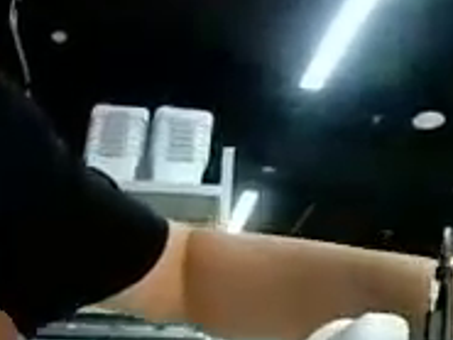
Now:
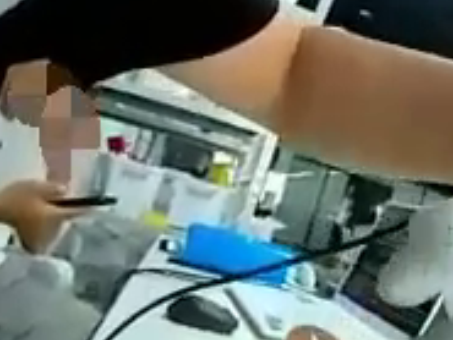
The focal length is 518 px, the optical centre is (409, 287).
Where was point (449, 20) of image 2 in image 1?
[346, 149]
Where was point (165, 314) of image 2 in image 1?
out of view
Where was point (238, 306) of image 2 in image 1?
out of view
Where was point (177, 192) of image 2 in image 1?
out of view
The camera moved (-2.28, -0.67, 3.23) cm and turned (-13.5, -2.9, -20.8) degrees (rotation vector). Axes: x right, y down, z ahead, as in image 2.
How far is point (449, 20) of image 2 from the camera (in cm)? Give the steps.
Same point in image 1: (346, 149)
Lens distortion: too large to triangulate
Estimated depth ~ 346.9 cm
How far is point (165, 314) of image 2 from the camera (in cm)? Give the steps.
Same point in image 1: out of view, so can't triangulate
Estimated depth ~ 63.9 cm
